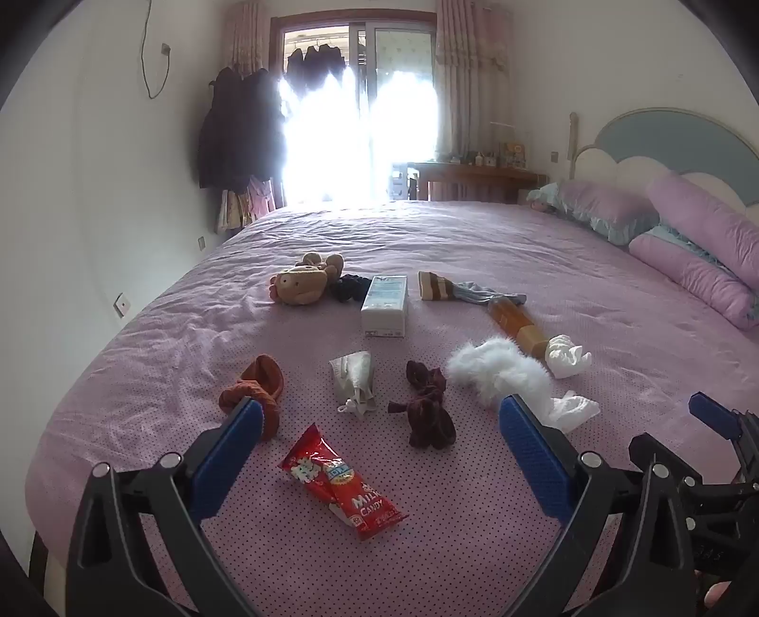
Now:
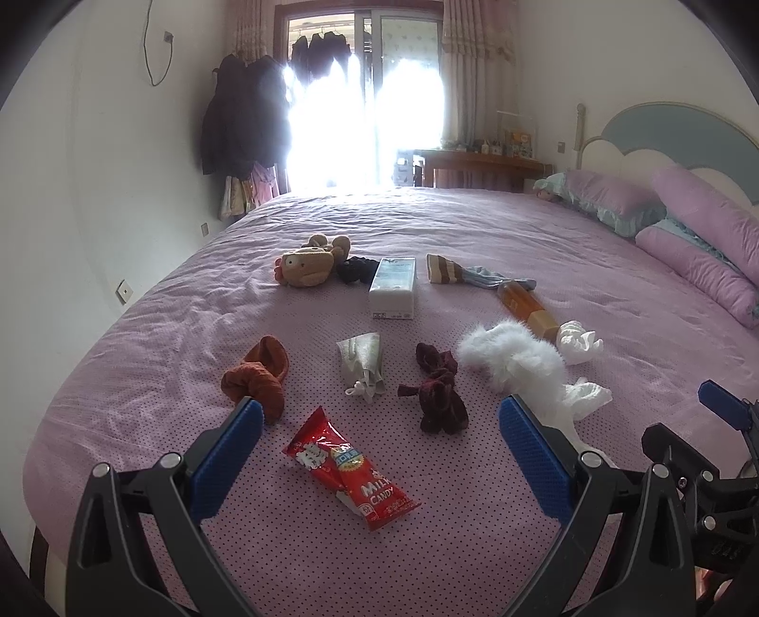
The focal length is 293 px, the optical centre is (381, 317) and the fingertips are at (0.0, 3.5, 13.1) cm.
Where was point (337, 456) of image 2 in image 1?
[329, 471]
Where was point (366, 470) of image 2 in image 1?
[357, 484]
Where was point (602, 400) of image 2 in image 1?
[589, 413]
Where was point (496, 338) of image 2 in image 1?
[484, 355]
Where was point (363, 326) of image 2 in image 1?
[355, 344]
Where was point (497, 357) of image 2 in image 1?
[484, 374]
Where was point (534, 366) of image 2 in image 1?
[519, 382]
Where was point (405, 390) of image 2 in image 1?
[395, 407]
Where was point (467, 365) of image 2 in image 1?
[455, 381]
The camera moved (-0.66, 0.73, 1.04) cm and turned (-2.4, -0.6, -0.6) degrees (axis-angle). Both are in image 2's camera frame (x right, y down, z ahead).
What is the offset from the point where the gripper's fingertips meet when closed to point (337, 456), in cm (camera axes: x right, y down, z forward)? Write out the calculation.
Same point in image 1: (329, 471)
Lens distortion: too large to triangulate
Depth ≈ 17.8 cm
Right of the camera ≈ -2.9 cm
Down from the camera ≈ 9.3 cm
From the fingertips = (right, down, depth) − fingertips = (-2.9, 9.3, 17.8) − (0.0, 3.5, 13.1) = (-2.9, 5.8, 4.7) cm
Would the fingertips close on that exact spot? no
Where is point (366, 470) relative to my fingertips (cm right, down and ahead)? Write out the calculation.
Same point in image 1: (357, 484)
Lens distortion: too large to triangulate
Depth ≈ 17.2 cm
Right of the camera ≈ -0.9 cm
Down from the camera ≈ 10.0 cm
From the fingertips = (right, down, depth) − fingertips = (-0.9, 10.0, 17.2) − (0.0, 3.5, 13.1) = (-0.9, 6.5, 4.1) cm
Would the fingertips close on that exact spot? no
